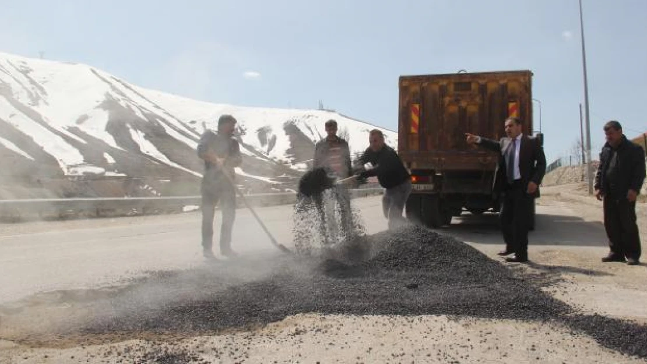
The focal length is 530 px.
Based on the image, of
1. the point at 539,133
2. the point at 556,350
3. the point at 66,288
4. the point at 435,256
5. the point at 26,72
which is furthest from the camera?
the point at 26,72

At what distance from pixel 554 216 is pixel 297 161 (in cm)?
3792

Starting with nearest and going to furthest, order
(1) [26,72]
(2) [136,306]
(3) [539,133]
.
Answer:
1. (2) [136,306]
2. (3) [539,133]
3. (1) [26,72]

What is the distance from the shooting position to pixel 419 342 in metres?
3.25

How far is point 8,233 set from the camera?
9617mm

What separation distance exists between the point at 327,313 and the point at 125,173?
24665 millimetres

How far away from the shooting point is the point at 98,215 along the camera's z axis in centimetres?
1335

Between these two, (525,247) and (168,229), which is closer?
(525,247)

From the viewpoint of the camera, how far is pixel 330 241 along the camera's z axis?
675 cm

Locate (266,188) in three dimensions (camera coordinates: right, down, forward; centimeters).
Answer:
(-284, 32, 2606)

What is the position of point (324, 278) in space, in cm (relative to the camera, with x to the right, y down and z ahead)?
(1, 92, 506)

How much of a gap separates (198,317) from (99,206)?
1073cm

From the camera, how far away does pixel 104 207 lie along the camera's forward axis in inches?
531

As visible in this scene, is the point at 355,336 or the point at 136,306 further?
the point at 136,306

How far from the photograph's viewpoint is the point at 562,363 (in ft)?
9.55

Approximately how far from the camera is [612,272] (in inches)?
225

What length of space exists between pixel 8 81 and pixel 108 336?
48602 millimetres

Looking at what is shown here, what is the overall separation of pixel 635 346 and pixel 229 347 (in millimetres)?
2427

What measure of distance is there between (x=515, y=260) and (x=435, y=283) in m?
1.97

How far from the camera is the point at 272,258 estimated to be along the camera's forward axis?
630cm

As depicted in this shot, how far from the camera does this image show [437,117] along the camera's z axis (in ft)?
33.4

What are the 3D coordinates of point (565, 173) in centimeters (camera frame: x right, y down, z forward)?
(2451, -83, 5338)

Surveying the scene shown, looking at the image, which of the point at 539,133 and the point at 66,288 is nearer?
the point at 66,288
